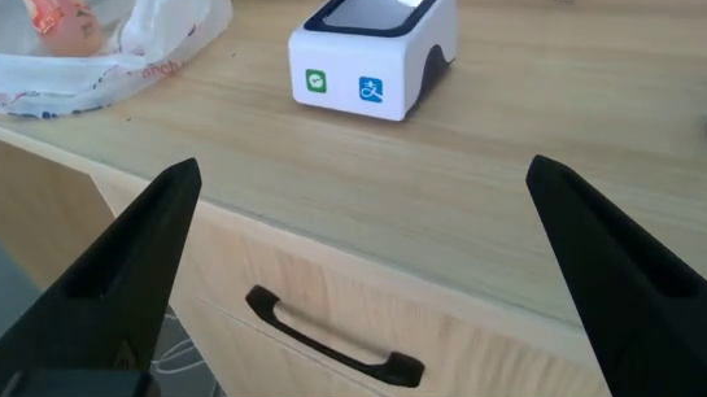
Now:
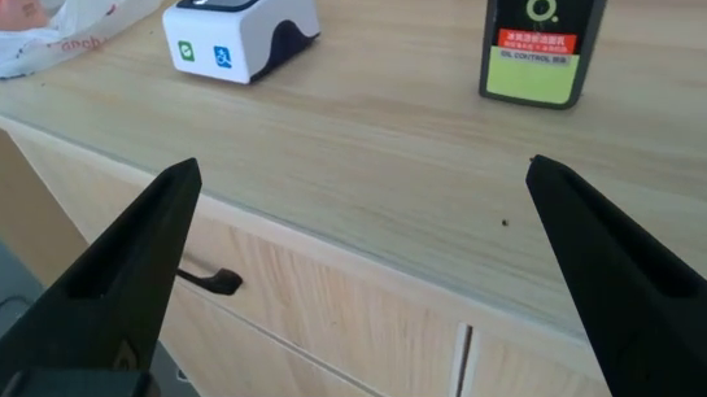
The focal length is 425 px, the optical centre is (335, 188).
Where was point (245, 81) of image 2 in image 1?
[399, 118]
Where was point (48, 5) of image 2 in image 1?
[103, 24]
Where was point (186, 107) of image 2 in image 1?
[330, 150]
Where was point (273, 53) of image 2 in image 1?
[423, 84]
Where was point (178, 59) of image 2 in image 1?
[301, 90]
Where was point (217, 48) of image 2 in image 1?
[364, 79]
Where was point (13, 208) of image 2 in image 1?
[34, 236]
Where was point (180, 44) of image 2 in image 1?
[309, 73]
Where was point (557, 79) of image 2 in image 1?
out of view
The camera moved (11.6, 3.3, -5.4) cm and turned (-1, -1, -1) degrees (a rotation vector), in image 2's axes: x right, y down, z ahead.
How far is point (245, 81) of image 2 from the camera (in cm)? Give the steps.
Match in image 1: (399, 118)
Lens distortion: small
Without the rotation = (399, 118) rotated by (1, 1, 1) degrees = (408, 111)
Parallax in x = 408 - 245 = 163 px
Pixels from centre = 408 - 335 = 73 px
Depth = (focal length * move right - pixels from centre * move ahead) / parallax = (425 * 11.6 - 73 * (-5.4)) / 163 = (4930 - (-394.2)) / 163 = 5324.2 / 163 = 32.7 cm
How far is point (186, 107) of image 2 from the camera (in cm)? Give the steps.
Match in image 1: (330, 150)
Lens distortion: small
Without the rotation = (330, 150) rotated by (1, 1, 1) degrees = (338, 142)
Parallax in x = 338 - 186 = 152 px
Pixels from centre = 338 - 335 = 3 px
Depth = (focal length * move right - pixels from centre * move ahead) / parallax = (425 * 11.6 - 3 * (-5.4)) / 152 = (4930 - (-16.2)) / 152 = 4946.2 / 152 = 32.5 cm
